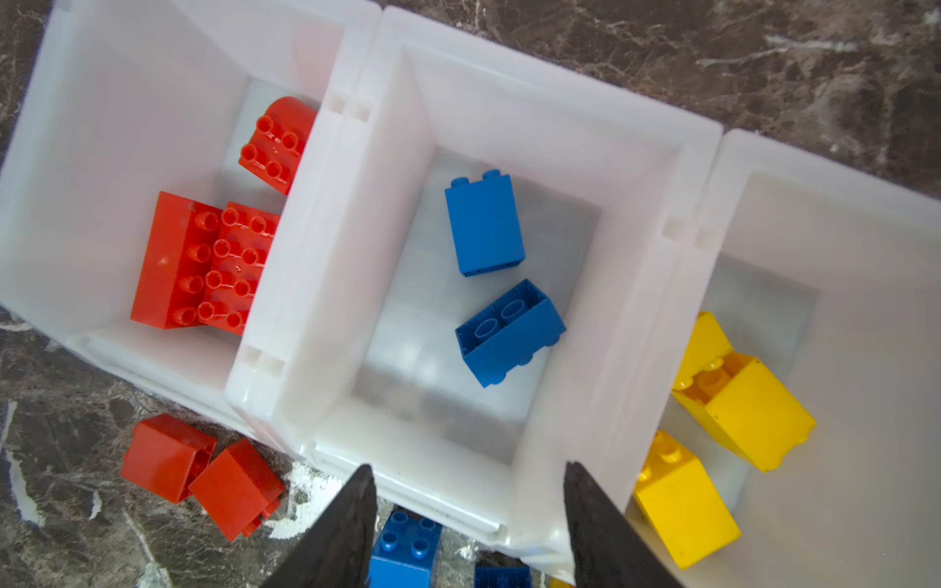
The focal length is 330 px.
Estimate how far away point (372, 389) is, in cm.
19.1
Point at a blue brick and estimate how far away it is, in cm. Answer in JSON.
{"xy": [407, 546], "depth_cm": 17.1}
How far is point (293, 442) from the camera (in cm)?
13.7
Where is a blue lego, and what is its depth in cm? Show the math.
Pixel: (482, 205)
Edge pixels: (476, 181), (493, 270)
Size in pixels = √((493 - 476)² + (270 - 181)²) = 91 px
True size ≈ 4.0 cm
Depth = focal length × true size / size in pixels = 330 × 4.0 / 91 = 14.5 cm
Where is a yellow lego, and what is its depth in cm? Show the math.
Pixel: (678, 497)
Edge pixels: (645, 516), (709, 478)
Size in pixels = √((709 - 645)² + (516 - 478)²) = 74 px
True size ≈ 3.3 cm
Depth = focal length × true size / size in pixels = 330 × 3.3 / 74 = 14.7 cm
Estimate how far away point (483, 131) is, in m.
0.149
